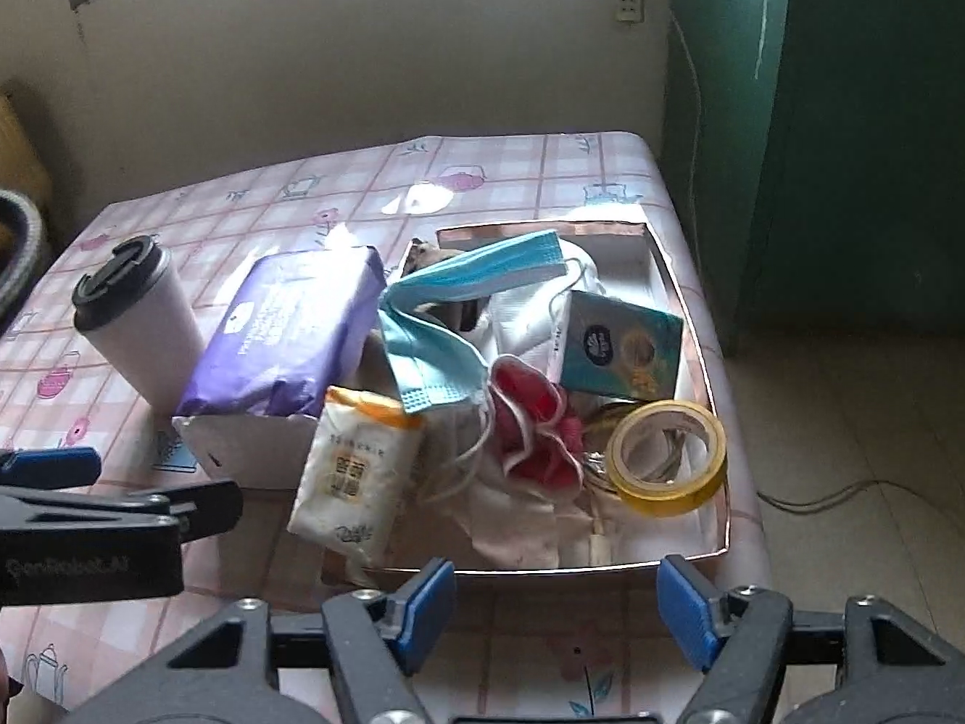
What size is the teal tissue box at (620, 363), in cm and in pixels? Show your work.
Actual size ≈ 5.4 cm
Endpoints: (616, 398), (629, 303)
Apparent size = sqrt((629 - 616)^2 + (398 - 303)^2) = 96 px
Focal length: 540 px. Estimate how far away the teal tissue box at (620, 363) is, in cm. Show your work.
Depth = focal length * actual size / apparent size = 540 * 5.4 / 96 = 30.4 cm
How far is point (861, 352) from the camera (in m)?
0.970
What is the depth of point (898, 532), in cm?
74.0
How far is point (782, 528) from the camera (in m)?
0.763
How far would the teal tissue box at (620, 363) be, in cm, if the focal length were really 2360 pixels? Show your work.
Depth = focal length * actual size / apparent size = 2360 * 5.4 / 96 = 132.8 cm
